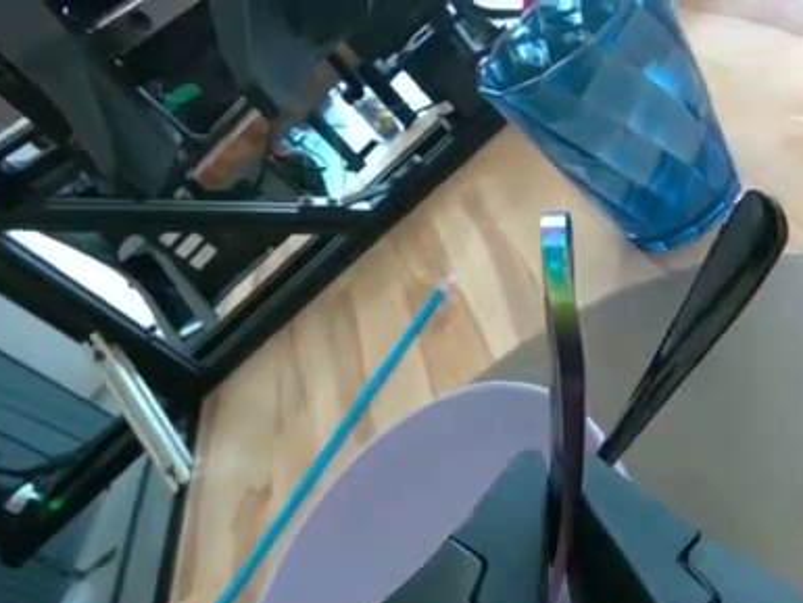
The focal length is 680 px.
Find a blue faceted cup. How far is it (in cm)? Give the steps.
Position in the image: (612, 105)
Endpoints: (566, 176), (688, 50)
Size in pixels = sqrt((688 - 566)^2 + (176 - 50)^2) = 175 px
Actual size: about 7.1 cm
Distance from the camera = focal length * actual size / size in pixels = 680 * 7.1 / 175 = 27.6 cm
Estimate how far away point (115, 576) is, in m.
2.671
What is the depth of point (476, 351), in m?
0.391
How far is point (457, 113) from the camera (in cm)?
56.2
